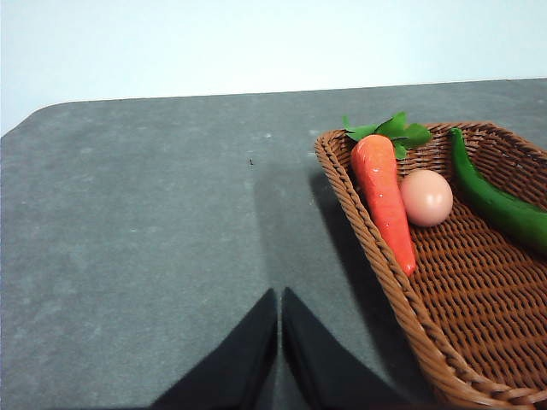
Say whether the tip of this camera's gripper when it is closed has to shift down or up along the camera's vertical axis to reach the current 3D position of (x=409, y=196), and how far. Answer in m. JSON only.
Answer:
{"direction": "up", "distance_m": 0.037}

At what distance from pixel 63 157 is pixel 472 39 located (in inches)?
27.36

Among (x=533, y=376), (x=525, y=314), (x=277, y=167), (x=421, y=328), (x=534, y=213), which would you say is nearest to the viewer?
(x=421, y=328)

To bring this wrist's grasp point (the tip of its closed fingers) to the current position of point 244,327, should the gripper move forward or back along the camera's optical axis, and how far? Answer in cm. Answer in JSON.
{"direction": "back", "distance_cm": 2.8}

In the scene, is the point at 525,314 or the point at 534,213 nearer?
the point at 525,314

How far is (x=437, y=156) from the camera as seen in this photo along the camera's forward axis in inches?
15.88

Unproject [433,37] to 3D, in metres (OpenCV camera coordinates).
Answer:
(0.272, -0.298, 0.691)

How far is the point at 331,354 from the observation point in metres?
0.082

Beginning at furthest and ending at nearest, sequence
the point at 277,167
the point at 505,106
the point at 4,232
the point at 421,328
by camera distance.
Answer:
the point at 505,106, the point at 277,167, the point at 4,232, the point at 421,328

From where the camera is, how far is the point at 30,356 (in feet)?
0.823

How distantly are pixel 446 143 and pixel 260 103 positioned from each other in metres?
0.359

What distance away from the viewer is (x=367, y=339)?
257mm

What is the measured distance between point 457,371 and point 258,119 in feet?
1.631

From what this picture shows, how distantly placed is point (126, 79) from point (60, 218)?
1.233 feet

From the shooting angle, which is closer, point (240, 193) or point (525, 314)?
point (525, 314)

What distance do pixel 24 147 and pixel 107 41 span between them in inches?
8.92

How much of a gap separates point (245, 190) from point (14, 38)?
504mm

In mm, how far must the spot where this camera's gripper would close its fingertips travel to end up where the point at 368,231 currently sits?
139

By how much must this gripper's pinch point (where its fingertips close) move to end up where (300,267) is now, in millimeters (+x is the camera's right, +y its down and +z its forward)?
(16, 22, 195)

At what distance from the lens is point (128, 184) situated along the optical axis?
0.439 meters

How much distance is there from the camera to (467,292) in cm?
27.3

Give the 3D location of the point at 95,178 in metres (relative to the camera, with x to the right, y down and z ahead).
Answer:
(-0.215, -0.032, 0.454)

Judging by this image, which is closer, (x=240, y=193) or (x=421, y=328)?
(x=421, y=328)

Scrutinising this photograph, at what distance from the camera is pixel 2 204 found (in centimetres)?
40.8

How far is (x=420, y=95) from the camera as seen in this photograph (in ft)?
2.262

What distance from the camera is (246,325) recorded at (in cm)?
9.6

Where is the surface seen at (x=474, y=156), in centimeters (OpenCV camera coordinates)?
(20.2, -5.1, 40.6)
